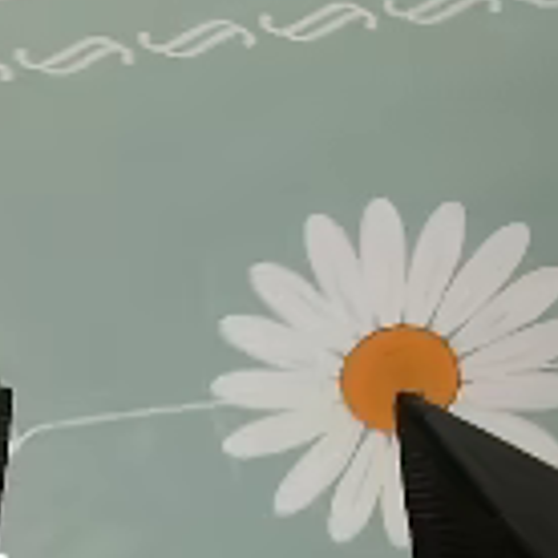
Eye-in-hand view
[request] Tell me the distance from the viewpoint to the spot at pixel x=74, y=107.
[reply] 27.9 cm, roughly.
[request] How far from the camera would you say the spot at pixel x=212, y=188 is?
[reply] 28.9 cm from the camera.
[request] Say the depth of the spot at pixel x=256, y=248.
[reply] The depth is 29.6 cm.
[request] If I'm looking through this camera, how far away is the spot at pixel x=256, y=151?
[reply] Somewhere near 28.7 cm.
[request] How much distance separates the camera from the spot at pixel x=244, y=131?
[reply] It's about 28.5 cm away.
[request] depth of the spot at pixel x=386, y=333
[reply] It's roughly 30.7 cm from the lens.
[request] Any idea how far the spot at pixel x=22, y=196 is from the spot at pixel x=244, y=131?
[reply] The distance is about 6.9 cm.
